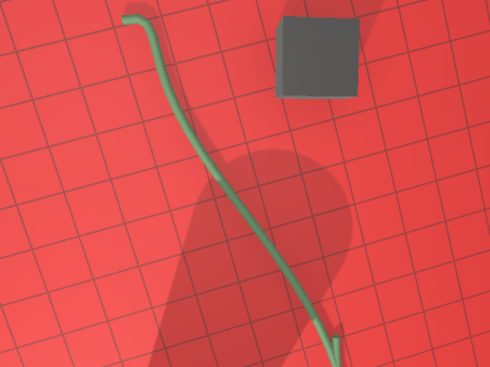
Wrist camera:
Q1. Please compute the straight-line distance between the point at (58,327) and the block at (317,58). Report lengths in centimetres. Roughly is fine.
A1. 22 centimetres

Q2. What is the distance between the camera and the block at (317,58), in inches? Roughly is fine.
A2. 10 inches

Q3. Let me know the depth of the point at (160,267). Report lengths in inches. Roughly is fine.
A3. 12 inches

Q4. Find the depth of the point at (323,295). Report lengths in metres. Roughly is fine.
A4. 0.31 metres

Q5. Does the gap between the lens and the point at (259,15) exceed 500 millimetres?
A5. no

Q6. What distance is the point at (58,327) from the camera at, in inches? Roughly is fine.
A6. 12 inches

